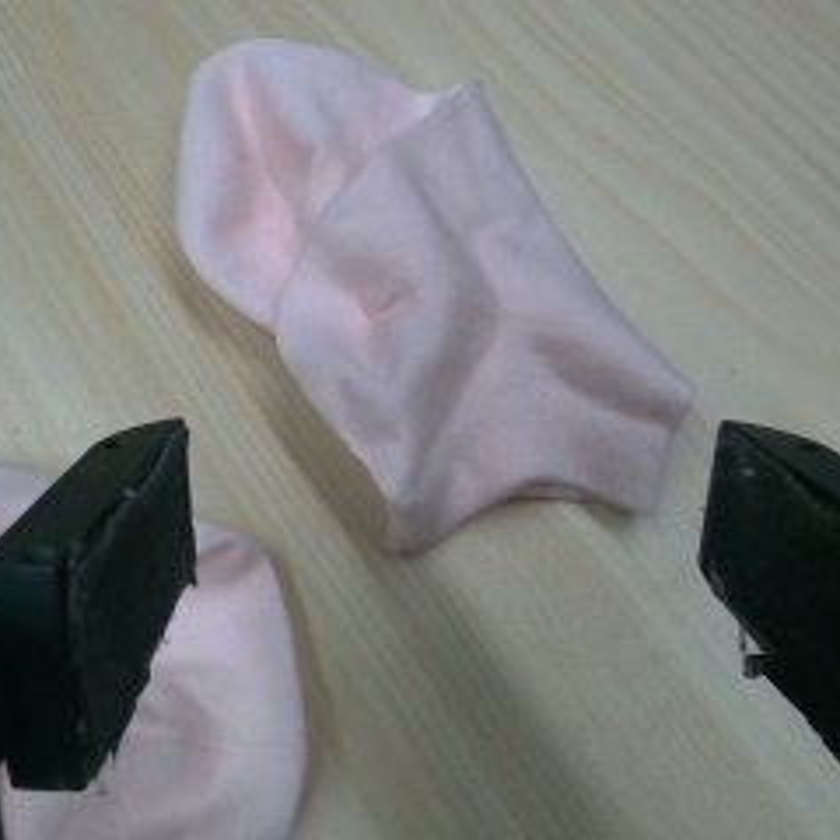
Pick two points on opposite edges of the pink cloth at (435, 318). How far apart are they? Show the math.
True size ≈ 13.0 cm
Opposite edges: (243, 43), (558, 494)
Apparent size = √((558 − 243)² + (494 − 43)²) = 550 px
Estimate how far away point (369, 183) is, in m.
0.158
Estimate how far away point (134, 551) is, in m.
0.079
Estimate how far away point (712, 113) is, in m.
0.197
